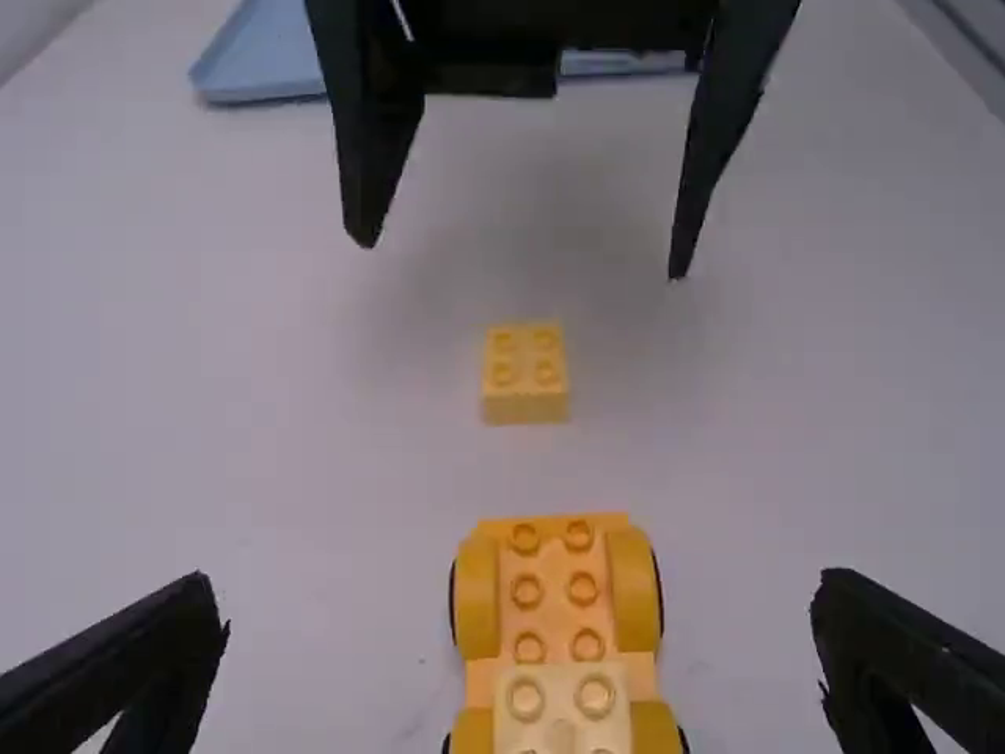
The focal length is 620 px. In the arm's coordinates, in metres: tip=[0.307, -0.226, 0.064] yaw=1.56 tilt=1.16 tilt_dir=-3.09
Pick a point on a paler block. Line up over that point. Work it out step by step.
Paler block: at (561, 712)
Going straight down, the gripper lands at: (559, 703)
Gap right in the picture ≈ 0.000 m
Gap up in the picture ≈ -0.002 m
Picture right, in the arm's axes = (cos(yaw), sin(yaw)) = (cos(1.56), sin(1.56)) = (0.011, 1.000)
Picture up, in the arm's axes = (-sin(yaw), cos(yaw)) = (-1.000, 0.011)
Move = gap right × picture right + gap up × picture up = 0.000 × (0.011, 1.000) + (-0.002) × (-1.000, 0.011) = (0.002, 0.000) m
Goal = tip + move = (0.307, -0.226) + (0.002, 0.000) = (0.309, -0.226) m
Length of the move = √(0.002² + 0.000²) = 0.002 m
Already lined up (within 0.02 m)? 0.002 < 0.02, so yes
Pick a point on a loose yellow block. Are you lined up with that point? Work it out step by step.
Loose yellow block: at (526, 376)
Going straight down, the gripper lands at: (559, 703)
Gap right in the picture ≈ -0.007 m
Gap up in the picture ≈ 0.114 m
Picture right, in the arm's axes = (cos(yaw), sin(yaw)) = (cos(1.56), sin(1.56)) = (0.011, 1.000)
Picture up, in the arm's axes = (-sin(yaw), cos(yaw)) = (-1.000, 0.011)
Move = gap right × picture right + gap up × picture up = -0.007 × (0.011, 1.000) + 0.114 × (-1.000, 0.011) = (-0.114, -0.006) m
Goal = tip + move = (0.307, -0.226) + (-0.114, -0.006) = (0.193, -0.232) m
Length of the move = √((-0.114)² + (-0.006)²) = 0.114 m
Lined up (within 0.02 m)? 0.114 ≥ 0.02, so no
